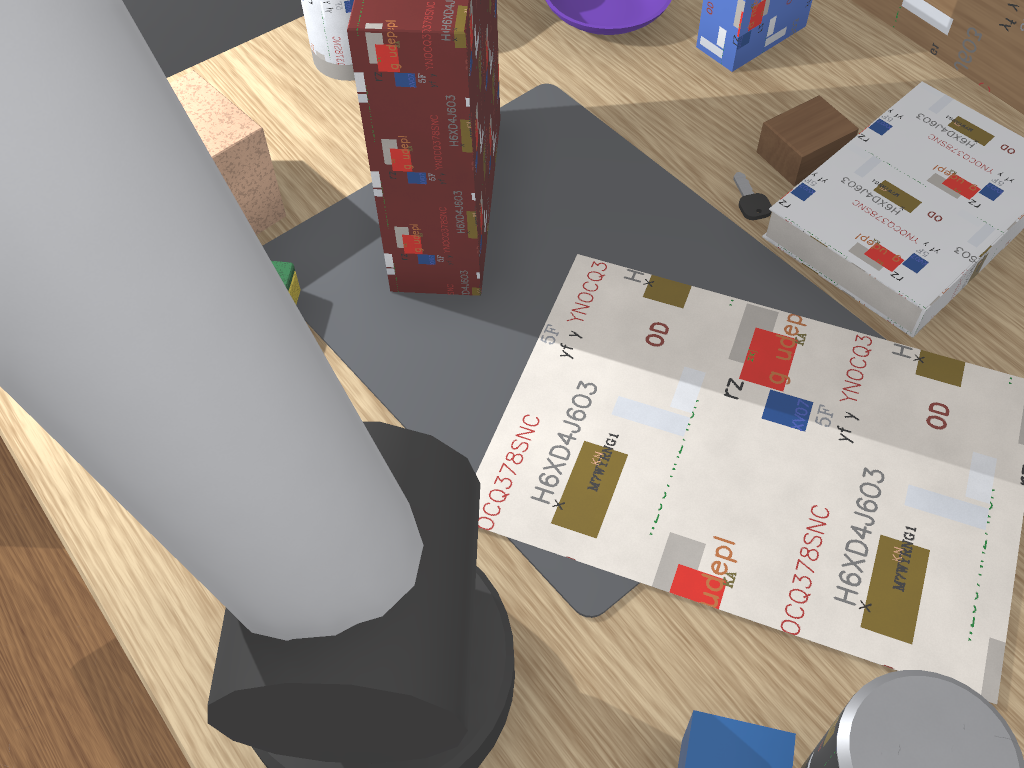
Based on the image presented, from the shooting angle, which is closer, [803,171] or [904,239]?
[904,239]

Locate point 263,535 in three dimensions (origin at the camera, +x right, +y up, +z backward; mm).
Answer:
(-80, -49, -355)

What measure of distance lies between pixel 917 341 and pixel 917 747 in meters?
0.316

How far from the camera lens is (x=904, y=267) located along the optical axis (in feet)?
2.251

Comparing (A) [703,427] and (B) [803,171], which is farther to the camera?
(B) [803,171]

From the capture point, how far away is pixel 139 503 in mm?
336

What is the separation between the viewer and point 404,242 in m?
0.672

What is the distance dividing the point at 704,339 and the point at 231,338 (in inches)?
17.18

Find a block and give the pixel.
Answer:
(804, 138)

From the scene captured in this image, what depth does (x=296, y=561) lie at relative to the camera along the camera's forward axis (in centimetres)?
37.4

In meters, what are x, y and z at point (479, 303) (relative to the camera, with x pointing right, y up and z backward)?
(-0.021, 0.052, -0.707)

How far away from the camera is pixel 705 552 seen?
605 millimetres

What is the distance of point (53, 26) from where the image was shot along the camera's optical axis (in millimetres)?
221

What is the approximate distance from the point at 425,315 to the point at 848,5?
0.449 m

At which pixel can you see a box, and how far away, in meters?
(429, 134), 0.597 meters

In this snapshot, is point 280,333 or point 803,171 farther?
point 803,171

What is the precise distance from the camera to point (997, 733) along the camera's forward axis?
0.441 meters

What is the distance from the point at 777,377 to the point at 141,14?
1.909 ft

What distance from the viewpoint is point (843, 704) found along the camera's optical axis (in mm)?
559
